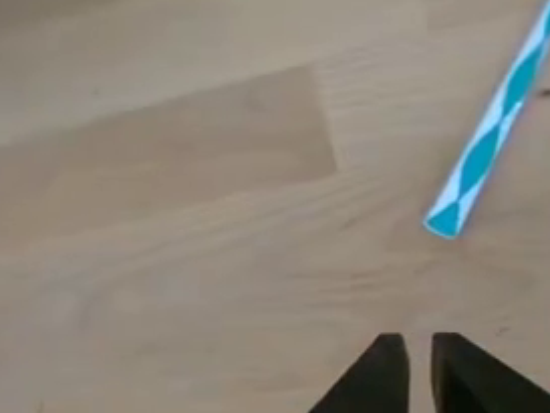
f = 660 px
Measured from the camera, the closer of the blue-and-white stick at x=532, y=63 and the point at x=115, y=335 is the blue-and-white stick at x=532, y=63.
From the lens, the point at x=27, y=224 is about 34 cm away.
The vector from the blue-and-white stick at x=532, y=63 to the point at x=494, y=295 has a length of 10 cm.
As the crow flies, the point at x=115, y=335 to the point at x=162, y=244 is 5 cm.
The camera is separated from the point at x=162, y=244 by 32 cm.
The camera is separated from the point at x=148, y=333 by 33 cm.
